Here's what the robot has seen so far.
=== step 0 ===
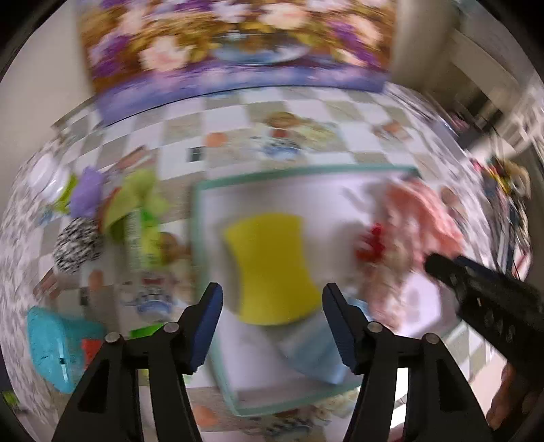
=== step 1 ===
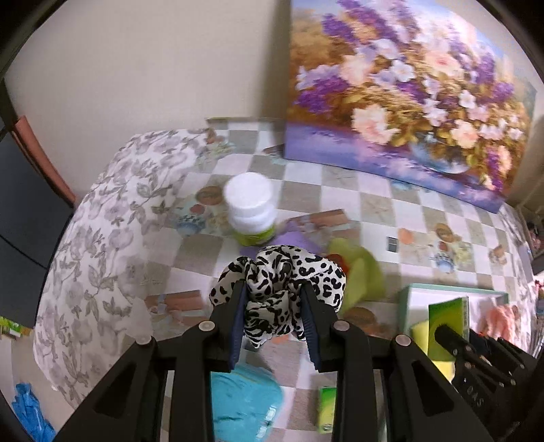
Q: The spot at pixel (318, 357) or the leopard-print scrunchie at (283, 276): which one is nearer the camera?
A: The spot at pixel (318, 357)
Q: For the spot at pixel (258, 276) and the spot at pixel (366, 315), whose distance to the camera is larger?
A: The spot at pixel (366, 315)
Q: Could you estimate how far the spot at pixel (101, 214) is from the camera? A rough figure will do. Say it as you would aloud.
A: Thirty-four centimetres
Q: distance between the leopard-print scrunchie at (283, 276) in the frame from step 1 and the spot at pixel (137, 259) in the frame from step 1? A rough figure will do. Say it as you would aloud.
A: Twenty-eight centimetres
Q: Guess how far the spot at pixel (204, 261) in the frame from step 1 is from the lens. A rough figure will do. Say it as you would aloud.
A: Twenty-eight centimetres
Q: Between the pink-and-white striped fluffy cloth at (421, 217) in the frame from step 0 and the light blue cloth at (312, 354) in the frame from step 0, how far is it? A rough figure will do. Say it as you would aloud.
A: Nineteen centimetres
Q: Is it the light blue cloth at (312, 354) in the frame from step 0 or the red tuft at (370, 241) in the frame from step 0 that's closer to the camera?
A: The light blue cloth
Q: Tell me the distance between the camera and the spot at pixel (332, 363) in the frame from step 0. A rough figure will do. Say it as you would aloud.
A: Sixteen centimetres
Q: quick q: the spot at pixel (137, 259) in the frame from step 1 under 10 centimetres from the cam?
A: No
